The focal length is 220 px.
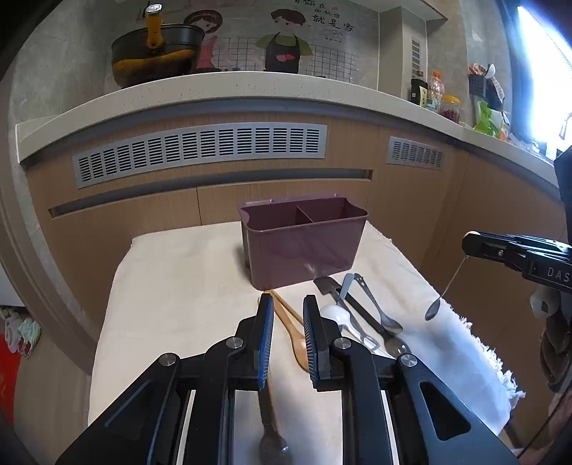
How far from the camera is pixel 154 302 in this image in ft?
0.917

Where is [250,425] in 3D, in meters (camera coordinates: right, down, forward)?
(-0.036, 0.181, 0.158)

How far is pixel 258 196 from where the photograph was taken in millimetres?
487

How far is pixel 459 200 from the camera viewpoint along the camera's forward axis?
0.629m

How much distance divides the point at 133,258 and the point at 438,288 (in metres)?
1.064

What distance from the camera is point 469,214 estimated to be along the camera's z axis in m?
0.591

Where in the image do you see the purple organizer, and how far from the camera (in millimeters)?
(304, 243), 299 millimeters

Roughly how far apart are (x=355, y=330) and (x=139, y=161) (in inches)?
19.39

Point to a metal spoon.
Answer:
[433,312]

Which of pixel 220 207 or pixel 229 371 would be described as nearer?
pixel 229 371

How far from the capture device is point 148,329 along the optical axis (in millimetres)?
238

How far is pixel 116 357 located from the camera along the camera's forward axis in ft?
0.625

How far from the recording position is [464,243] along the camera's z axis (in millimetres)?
142

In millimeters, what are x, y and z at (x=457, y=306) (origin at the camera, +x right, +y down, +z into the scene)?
(698, 265, 674)

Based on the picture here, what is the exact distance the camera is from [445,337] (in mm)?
235

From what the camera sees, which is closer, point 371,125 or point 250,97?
point 250,97

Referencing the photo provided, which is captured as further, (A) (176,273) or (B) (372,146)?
(B) (372,146)

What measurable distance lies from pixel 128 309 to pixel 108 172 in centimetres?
30.0

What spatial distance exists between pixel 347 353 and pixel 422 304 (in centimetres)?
29.7
